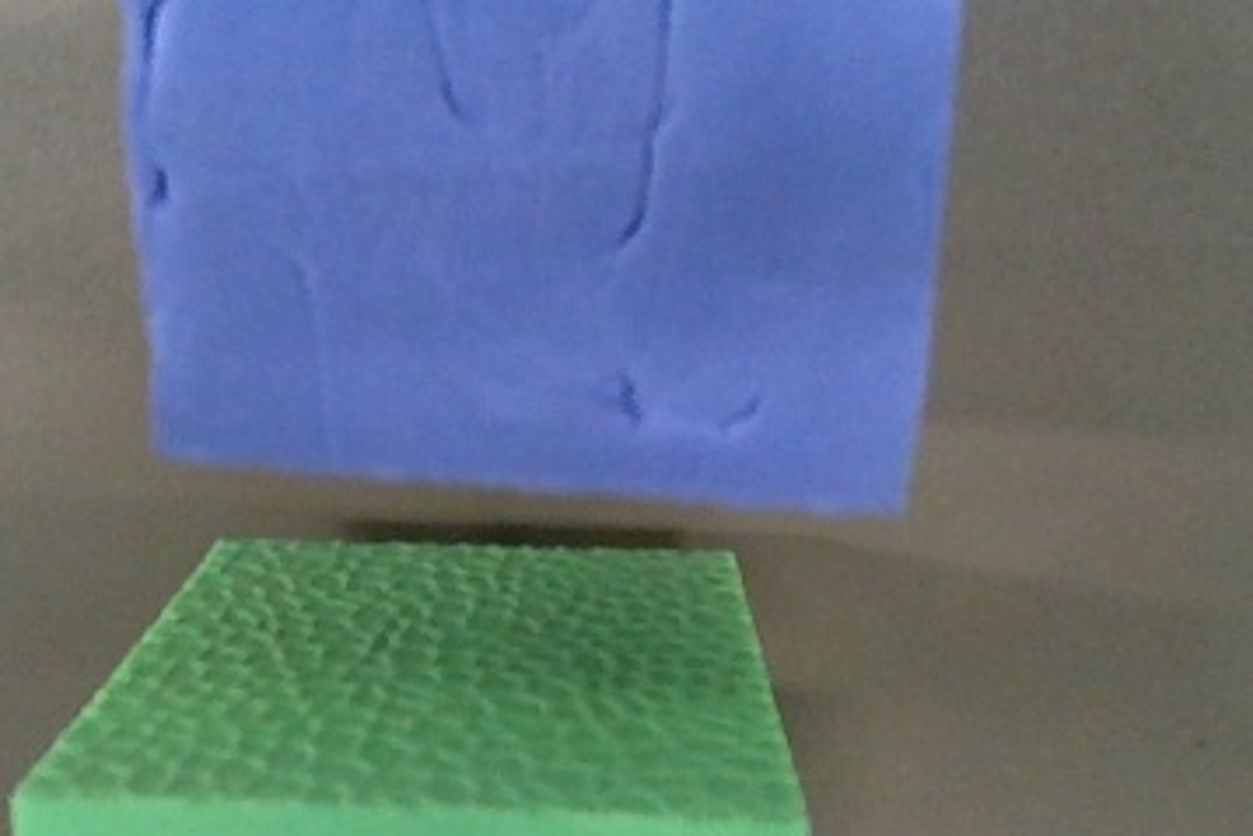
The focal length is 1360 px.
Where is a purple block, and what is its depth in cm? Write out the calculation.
Location: (554, 50)
Edge pixels: (127, 34), (956, 61)
Size in the image = sqrt((956 - 127)^2 + (61 - 34)^2) = 829 px
Actual size ≈ 5.6 cm
Distance from the camera = focal length * actual size / size in the image = 1360 * 5.6 / 829 = 9.2 cm
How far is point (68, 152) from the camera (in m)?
0.158
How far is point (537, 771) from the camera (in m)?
0.108
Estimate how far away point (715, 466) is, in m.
0.102
